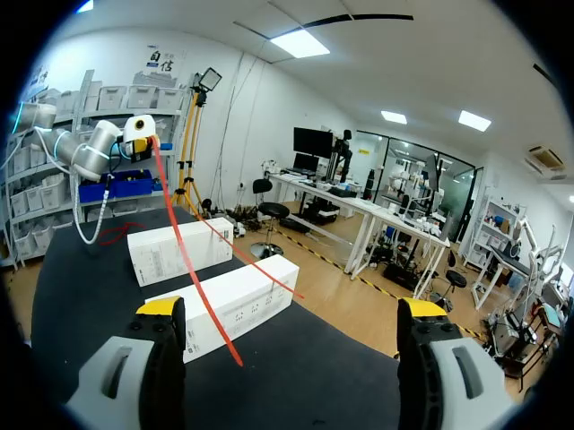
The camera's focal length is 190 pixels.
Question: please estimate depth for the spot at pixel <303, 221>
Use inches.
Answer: 105.0in

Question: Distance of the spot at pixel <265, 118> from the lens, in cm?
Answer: 285.0cm

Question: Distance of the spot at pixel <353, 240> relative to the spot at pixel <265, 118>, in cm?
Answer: 246.6cm

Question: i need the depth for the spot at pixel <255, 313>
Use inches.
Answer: 11.8in

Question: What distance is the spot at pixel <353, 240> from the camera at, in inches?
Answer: 110.2in

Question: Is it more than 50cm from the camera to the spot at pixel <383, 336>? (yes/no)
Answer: yes

